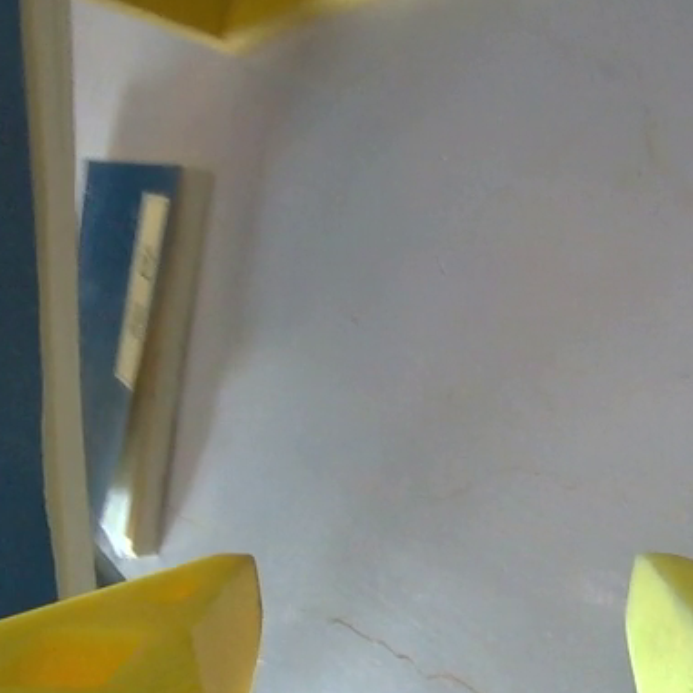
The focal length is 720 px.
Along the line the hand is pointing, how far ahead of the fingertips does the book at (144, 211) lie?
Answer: 26.3 cm
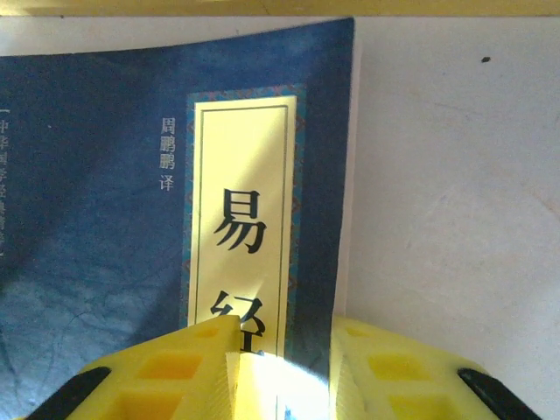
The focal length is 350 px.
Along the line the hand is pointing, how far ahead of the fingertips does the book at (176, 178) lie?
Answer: 1.7 cm
